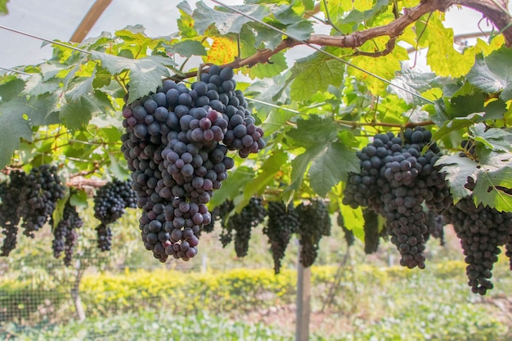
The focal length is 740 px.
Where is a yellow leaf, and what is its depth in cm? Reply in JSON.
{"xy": [222, 51], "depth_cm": 117.3}
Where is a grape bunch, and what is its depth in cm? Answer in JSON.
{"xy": [184, 155], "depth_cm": 89.6}
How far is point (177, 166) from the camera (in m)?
0.895
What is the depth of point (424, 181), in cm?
120.6
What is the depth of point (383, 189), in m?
1.246
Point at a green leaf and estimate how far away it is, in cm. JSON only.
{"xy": [138, 71], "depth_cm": 93.2}
